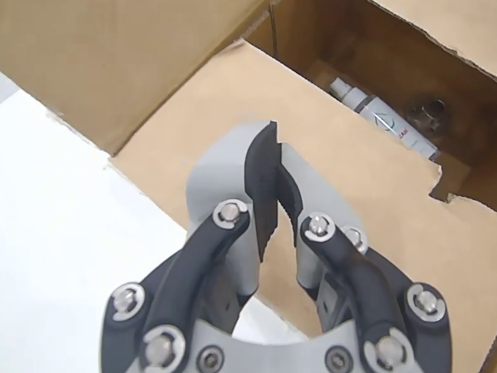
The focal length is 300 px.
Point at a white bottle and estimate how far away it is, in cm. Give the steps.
Location: (363, 103)
Endpoints: (333, 81), (437, 154)
Size in pixels = √((437 - 333)² + (154 - 81)²) = 127 px
Actual size ≈ 13.8 cm
Depth = focal length × actual size / size in pixels = 300 × 13.8 / 127 = 32.6 cm
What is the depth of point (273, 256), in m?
0.160
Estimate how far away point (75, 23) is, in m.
0.171
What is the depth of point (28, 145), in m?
0.364
